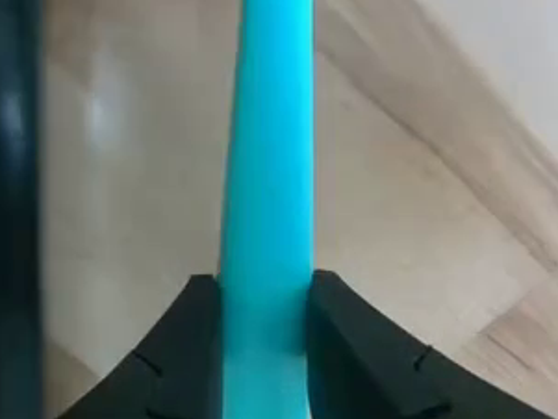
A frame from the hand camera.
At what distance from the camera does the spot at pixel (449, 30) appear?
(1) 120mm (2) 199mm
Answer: 1
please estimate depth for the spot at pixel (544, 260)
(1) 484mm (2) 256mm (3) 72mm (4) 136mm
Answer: 4
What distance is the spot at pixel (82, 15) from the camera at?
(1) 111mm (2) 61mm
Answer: 1
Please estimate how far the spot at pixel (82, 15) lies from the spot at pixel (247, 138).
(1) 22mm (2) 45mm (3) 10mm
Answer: 2
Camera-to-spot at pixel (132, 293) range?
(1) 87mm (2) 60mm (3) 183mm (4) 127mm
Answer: 4
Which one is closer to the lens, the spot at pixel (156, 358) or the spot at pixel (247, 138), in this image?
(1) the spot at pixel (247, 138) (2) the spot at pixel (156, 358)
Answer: 2
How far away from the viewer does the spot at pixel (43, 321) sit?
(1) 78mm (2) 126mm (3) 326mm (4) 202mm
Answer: 2
